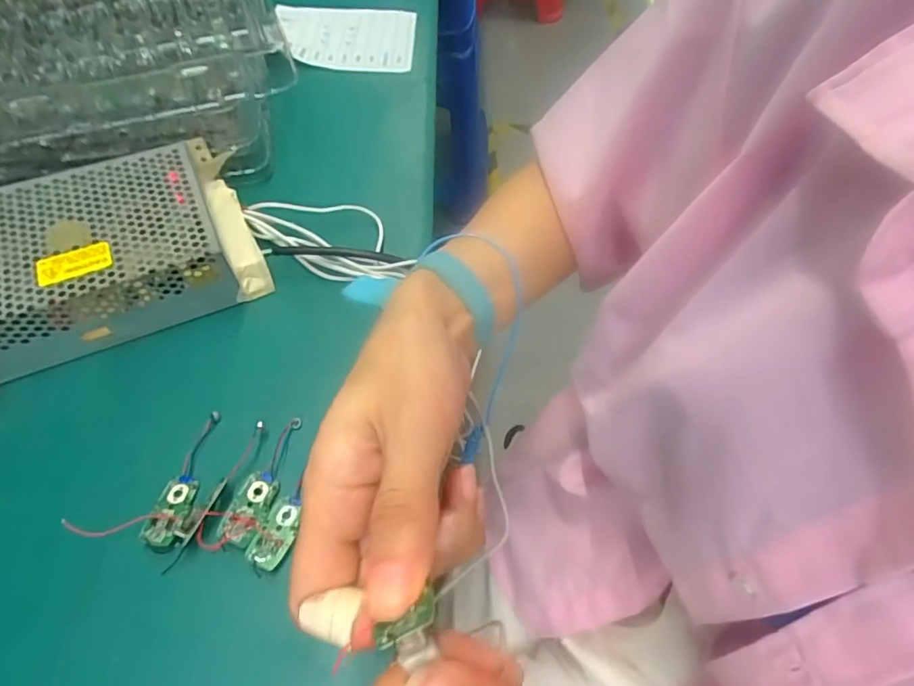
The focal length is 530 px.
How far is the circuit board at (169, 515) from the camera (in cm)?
28.2
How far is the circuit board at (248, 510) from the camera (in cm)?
28.3
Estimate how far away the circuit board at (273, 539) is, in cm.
27.9
